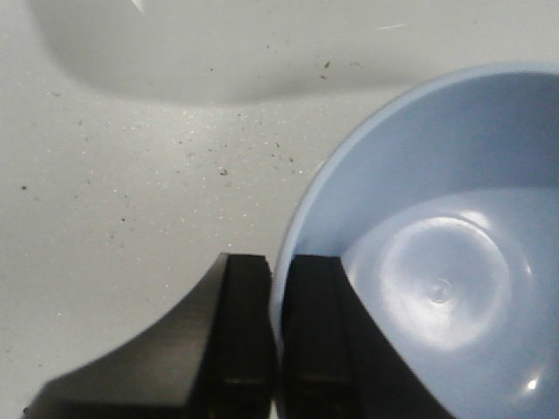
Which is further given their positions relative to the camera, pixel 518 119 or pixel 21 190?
pixel 21 190

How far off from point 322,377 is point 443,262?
103mm

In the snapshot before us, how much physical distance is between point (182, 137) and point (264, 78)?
3.9 cm

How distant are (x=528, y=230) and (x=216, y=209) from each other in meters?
0.114

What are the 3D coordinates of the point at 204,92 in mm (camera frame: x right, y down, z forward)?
(-29, -38, 165)

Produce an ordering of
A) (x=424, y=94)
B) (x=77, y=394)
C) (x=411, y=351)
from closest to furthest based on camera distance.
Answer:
(x=77, y=394) → (x=424, y=94) → (x=411, y=351)

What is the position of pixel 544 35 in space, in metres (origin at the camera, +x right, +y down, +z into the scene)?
(0.102, -0.060, 0.167)

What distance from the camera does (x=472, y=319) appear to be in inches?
6.28

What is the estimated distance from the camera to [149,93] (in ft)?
0.540

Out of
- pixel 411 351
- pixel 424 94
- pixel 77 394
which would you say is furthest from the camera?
pixel 411 351

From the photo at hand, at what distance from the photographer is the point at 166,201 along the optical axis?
16.3cm

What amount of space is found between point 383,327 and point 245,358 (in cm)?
9.5

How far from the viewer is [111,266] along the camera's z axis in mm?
161

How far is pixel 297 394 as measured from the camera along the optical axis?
0.236 feet

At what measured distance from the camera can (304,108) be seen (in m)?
0.165

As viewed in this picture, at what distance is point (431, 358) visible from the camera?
15.9cm

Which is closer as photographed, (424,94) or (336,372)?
(336,372)

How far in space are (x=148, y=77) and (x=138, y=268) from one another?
7.3 centimetres

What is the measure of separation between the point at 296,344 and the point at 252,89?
109mm

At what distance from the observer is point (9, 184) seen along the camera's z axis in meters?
0.162

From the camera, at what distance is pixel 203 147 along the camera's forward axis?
0.164m

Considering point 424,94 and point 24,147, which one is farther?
point 24,147

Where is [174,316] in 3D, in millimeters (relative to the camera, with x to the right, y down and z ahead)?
(-21, 25, 83)
